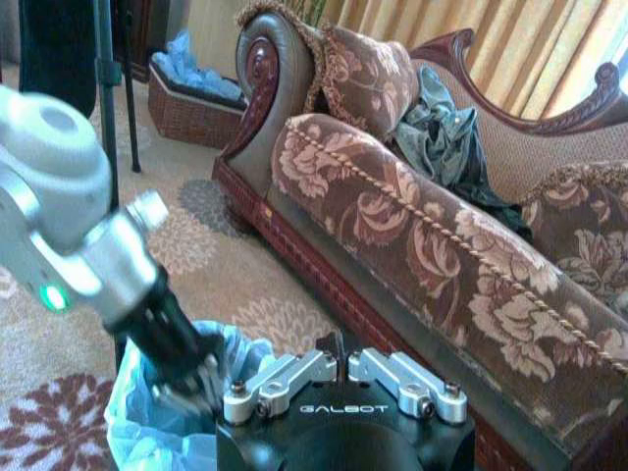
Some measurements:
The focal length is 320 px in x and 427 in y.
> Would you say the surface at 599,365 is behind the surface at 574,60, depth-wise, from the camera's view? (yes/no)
no
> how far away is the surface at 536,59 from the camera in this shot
182.4 cm
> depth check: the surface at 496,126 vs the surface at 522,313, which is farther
the surface at 496,126
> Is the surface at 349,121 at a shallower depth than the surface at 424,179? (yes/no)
no
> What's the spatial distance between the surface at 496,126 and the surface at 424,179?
85.6 cm
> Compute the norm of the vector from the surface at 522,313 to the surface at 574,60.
165.4 cm
